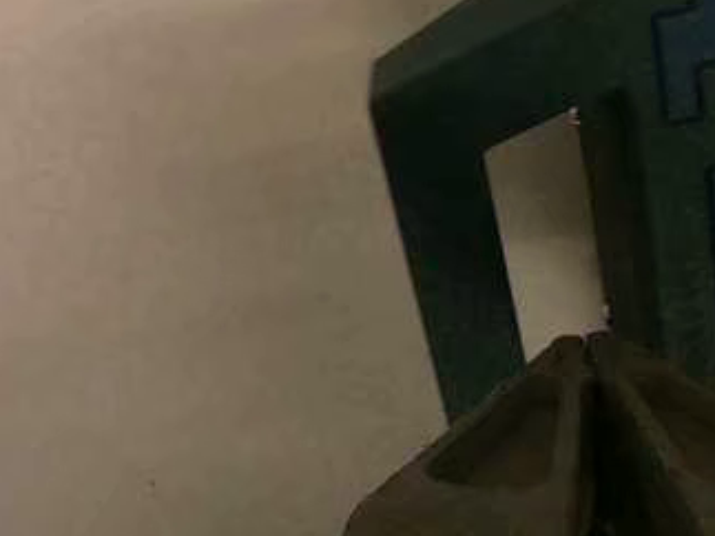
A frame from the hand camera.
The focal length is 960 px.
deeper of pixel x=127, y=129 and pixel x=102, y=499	Pixel x=102, y=499
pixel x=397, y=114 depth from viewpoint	5.3 in
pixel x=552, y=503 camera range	3.3 in
